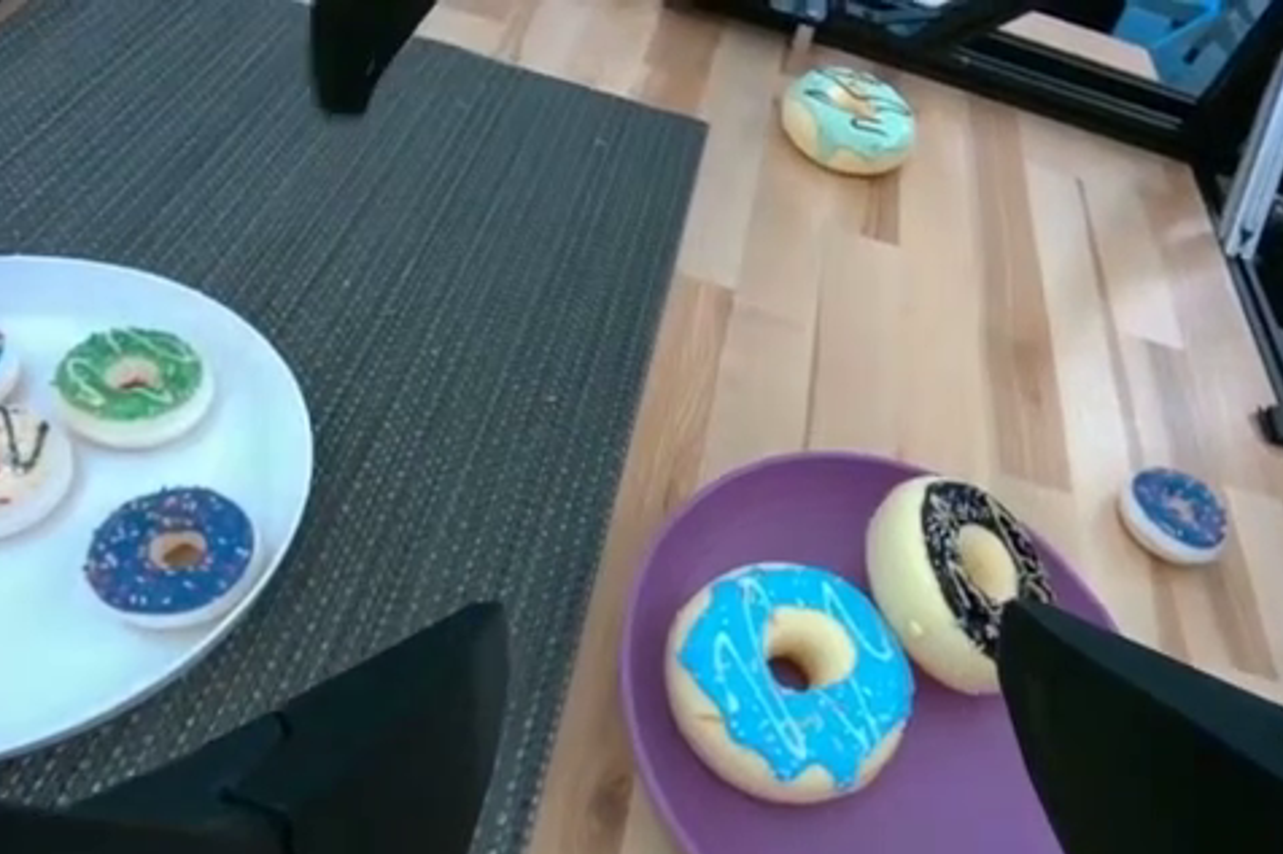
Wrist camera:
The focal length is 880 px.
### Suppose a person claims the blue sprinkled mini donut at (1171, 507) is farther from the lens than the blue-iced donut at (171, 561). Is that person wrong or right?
right

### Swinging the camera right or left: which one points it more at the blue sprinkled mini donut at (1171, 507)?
right

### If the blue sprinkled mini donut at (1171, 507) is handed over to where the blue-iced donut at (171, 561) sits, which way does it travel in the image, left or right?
left

